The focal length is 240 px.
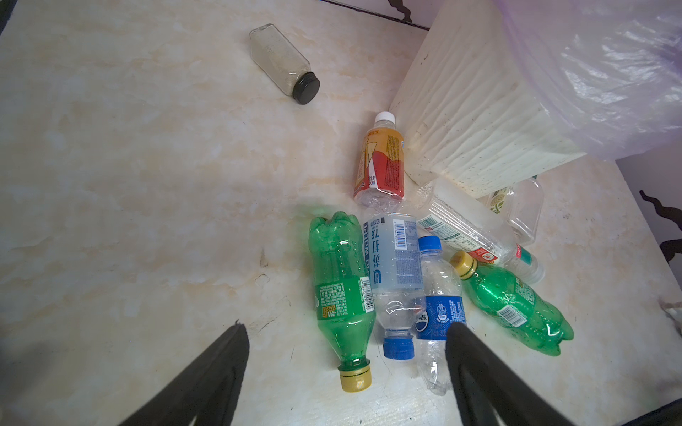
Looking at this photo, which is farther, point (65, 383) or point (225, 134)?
point (225, 134)

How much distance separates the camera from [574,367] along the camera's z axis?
0.339 metres

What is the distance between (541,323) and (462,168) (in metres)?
0.197

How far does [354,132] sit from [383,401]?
1.059 feet

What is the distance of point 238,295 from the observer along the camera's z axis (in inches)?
9.84

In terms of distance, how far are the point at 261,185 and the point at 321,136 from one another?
11.1cm

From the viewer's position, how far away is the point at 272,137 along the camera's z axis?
1.057 ft

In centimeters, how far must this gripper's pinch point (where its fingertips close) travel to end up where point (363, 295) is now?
13.8

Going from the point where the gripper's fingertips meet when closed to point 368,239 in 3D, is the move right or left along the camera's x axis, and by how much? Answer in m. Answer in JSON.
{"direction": "right", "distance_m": 0.029}

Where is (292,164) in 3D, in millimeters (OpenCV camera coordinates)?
(-68, -51, 317)

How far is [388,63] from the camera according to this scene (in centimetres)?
44.3

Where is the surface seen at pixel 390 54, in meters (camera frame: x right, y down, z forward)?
(0.089, -0.270, 0.453)

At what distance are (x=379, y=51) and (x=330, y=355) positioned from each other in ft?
1.543

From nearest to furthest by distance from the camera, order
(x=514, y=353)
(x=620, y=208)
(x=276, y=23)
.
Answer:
(x=514, y=353) → (x=276, y=23) → (x=620, y=208)

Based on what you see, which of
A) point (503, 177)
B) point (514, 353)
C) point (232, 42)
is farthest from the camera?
point (232, 42)

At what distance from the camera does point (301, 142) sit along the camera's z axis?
1.091 feet

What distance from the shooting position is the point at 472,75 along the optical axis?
22.5cm

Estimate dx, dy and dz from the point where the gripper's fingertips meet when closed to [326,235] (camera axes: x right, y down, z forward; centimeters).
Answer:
(-1.7, -2.1, 15.2)

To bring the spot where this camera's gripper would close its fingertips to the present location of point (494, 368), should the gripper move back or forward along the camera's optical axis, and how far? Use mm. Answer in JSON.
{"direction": "back", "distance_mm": 27}

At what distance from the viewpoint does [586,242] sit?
1.423 ft

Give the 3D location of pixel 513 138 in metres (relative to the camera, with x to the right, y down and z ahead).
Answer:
(0.169, -0.063, 0.237)

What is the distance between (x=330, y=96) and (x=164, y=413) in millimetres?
380

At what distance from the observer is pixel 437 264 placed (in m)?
0.280

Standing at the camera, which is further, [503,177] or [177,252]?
[503,177]

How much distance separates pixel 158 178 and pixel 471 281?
1.273 feet

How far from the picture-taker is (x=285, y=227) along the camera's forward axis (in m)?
0.287

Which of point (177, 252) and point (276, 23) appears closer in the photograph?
point (177, 252)
